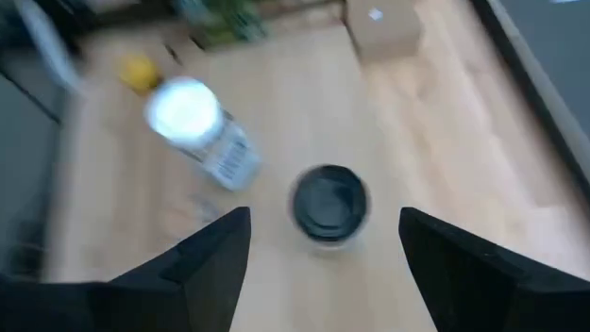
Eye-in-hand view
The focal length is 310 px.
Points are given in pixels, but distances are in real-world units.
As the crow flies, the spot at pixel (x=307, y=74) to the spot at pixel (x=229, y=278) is 27.8 cm.
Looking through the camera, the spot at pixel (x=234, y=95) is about 32.8 cm away.
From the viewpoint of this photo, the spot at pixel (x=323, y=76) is 32.4 cm away.
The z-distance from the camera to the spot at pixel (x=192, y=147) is 20.1 cm.
